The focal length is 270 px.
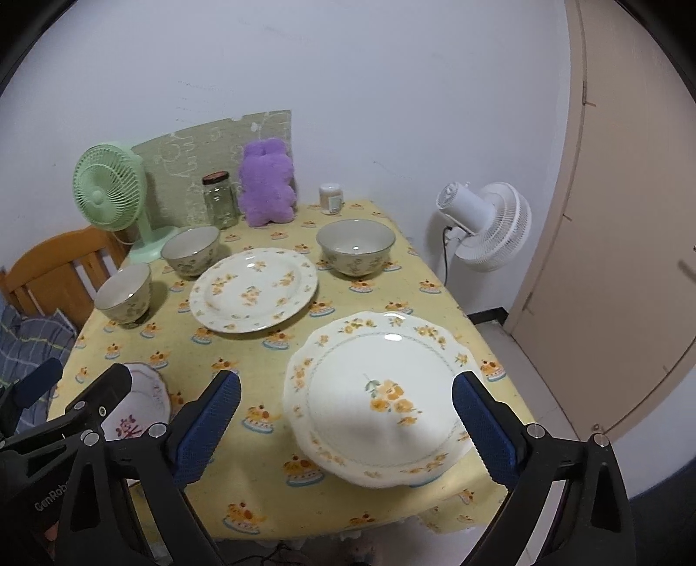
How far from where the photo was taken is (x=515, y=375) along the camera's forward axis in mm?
1077

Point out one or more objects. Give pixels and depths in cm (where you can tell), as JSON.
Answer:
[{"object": "scalloped floral plate", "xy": [383, 400], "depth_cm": 27.5}, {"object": "white fan", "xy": [487, 226], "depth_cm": 65.5}, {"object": "door", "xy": [630, 261]}]

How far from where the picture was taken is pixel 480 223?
2.154 ft

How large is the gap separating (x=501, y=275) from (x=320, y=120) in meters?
1.039

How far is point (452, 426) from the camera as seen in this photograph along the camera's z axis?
0.241 meters

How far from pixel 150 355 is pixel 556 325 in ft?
4.572

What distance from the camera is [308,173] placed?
0.673 metres

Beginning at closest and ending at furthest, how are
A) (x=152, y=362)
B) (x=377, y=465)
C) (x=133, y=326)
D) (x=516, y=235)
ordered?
1. (x=377, y=465)
2. (x=152, y=362)
3. (x=133, y=326)
4. (x=516, y=235)

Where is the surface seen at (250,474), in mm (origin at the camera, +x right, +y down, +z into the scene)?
(-94, 172, 210)

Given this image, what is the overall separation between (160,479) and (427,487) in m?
0.241

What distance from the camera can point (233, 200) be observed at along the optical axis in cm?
60.7

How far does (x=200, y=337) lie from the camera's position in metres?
0.350

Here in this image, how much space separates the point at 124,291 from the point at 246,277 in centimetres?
24.9

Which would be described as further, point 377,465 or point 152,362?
point 152,362

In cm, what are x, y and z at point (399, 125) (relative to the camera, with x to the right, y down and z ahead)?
(15.0, -48.7, 63.0)

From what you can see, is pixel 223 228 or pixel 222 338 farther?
pixel 223 228

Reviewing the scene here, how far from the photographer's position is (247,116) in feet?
1.741

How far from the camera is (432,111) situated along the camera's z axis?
2.015 ft
